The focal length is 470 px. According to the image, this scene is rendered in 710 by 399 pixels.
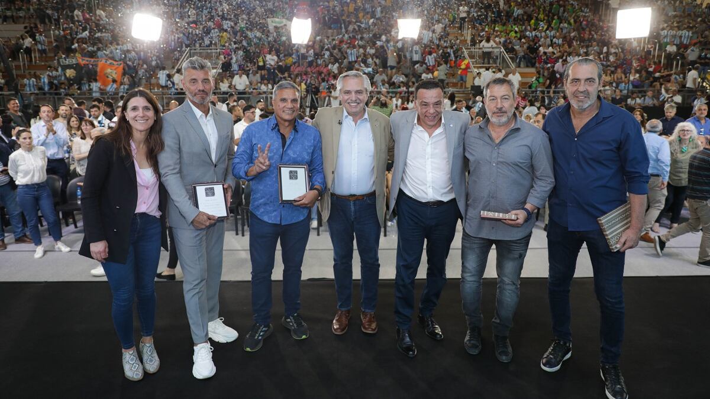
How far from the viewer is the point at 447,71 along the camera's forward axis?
16.4m

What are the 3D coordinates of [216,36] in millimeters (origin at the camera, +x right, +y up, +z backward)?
(-5882, 6953, -19828)

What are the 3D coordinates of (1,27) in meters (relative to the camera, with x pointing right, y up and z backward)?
(-14.28, 6.96, -18.81)

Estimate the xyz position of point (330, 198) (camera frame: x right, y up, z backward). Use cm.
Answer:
(-17, 1, -322)

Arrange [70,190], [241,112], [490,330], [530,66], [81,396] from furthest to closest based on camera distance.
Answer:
[530,66] > [241,112] > [70,190] > [490,330] > [81,396]

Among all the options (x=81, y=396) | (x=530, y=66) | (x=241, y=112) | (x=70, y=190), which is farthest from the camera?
(x=530, y=66)

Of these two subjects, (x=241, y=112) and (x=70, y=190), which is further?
(x=241, y=112)

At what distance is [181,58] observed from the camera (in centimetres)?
1758

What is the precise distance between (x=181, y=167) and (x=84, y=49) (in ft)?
55.4

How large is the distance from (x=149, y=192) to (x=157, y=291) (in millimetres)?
1664

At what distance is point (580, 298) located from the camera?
12.7 feet

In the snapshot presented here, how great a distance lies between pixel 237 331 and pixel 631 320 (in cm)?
293

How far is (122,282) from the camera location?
2.66 m

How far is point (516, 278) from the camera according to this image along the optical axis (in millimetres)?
2945

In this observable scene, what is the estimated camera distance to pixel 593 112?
2695 mm

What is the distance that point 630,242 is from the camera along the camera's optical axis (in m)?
2.61

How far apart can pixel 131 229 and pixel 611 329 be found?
9.29 ft

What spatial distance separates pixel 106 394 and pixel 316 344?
1.28 meters

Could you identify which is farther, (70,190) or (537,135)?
(70,190)

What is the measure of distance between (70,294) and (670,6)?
23.9m

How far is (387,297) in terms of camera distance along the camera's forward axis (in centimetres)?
394

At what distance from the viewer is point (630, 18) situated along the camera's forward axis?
10.1 meters

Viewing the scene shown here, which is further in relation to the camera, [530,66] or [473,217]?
[530,66]
